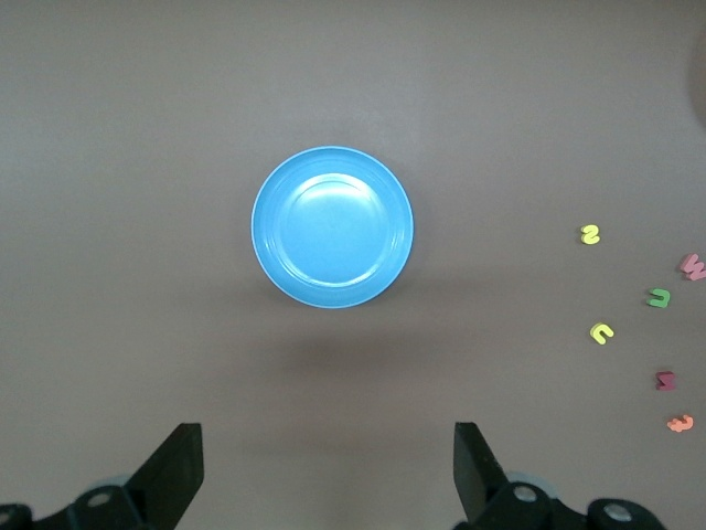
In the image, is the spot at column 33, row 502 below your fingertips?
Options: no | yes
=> yes
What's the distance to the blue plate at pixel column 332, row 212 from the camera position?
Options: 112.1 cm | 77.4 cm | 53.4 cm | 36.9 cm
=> 53.4 cm
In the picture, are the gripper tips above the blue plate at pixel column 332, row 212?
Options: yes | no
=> no
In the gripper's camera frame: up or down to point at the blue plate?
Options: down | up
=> up
